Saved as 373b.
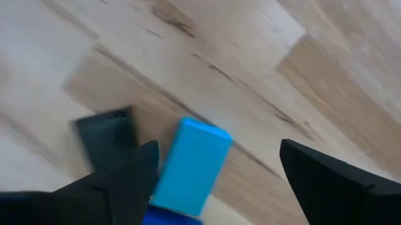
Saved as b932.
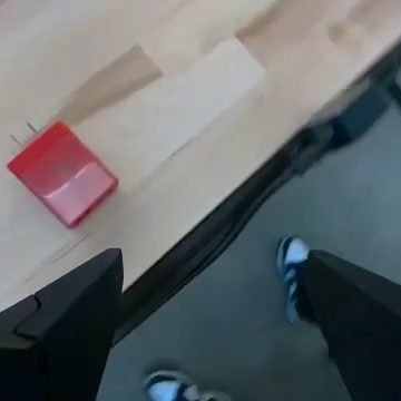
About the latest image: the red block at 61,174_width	6 centimetres
